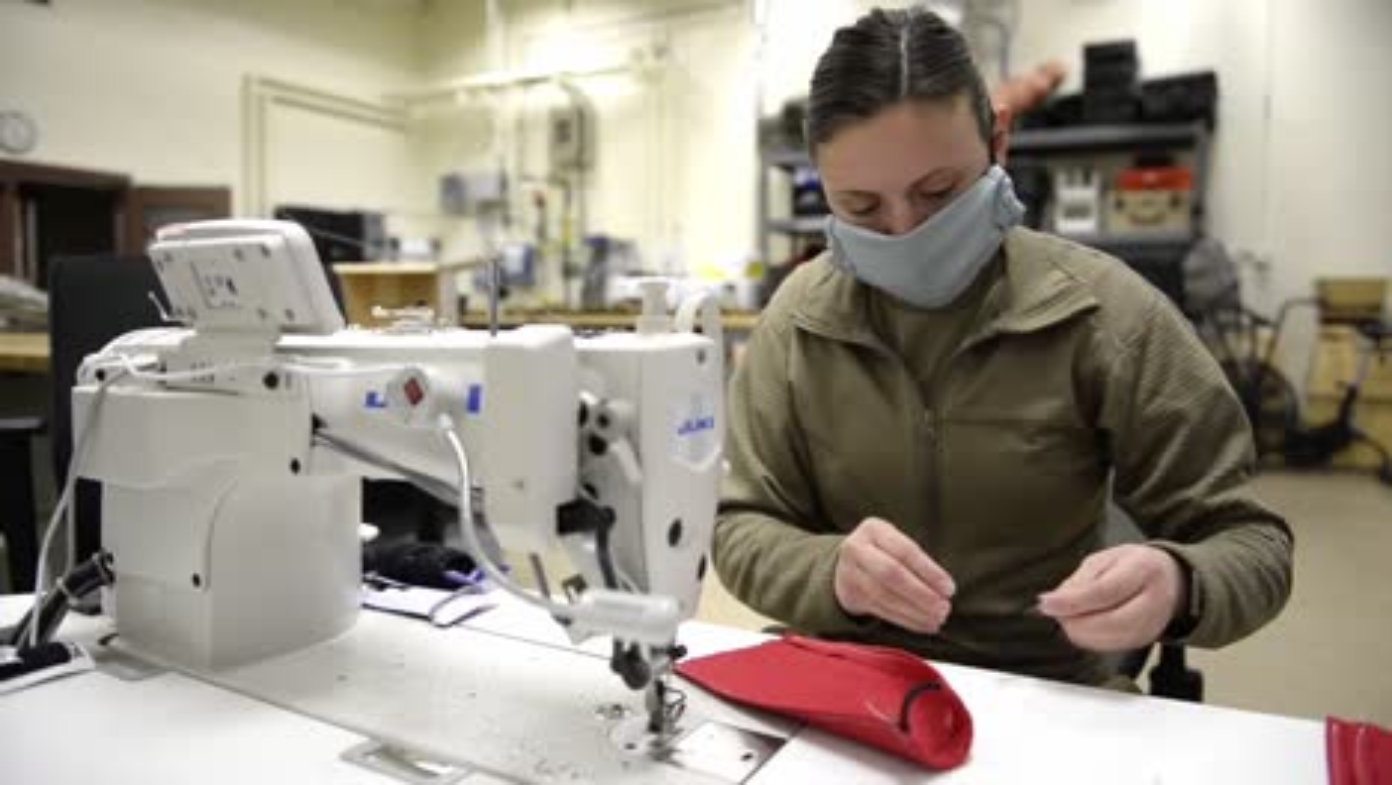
> Estimate the camera's range to the white sewing machine body at (385, 396).
[A] 214.4 centimeters
[B] 97.9 centimeters
[B] 97.9 centimeters
> For this image, determine the depth of the light blue face mask at (932, 245).
[A] 118.9 centimeters
[B] 507.5 centimeters
[C] 245.7 centimeters
[D] 1048.3 centimeters
[A] 118.9 centimeters
> How long would a straight line from the light blue face mask at (932, 245) to the black chair at (81, 334) be?
[A] 116.8 centimeters
[B] 477.3 centimeters
[C] 186.7 centimeters
[D] 298.5 centimeters
[A] 116.8 centimeters
> Along the camera's optical axis, how much farther is the black chair at (81, 334) than point (938, 411)?
[A] 48.0 centimeters
[B] 24.3 centimeters
[A] 48.0 centimeters
> is point (516, 408) behind the olive green jacket at (994, 456) depth-wise
[A] No
[B] Yes
[A] No
> Please estimate how far the olive green jacket at (994, 456) lies from the white sewing machine body at (385, 396).
[A] 15.5 centimeters
[B] 29.9 centimeters
[C] 8.1 centimeters
[D] 57.6 centimeters
[D] 57.6 centimeters
> Estimate how far from the lens point (168, 453) is.
[A] 199.8 centimeters
[B] 32.7 centimeters
[C] 109.2 centimeters
[D] 59.7 centimeters
[C] 109.2 centimeters
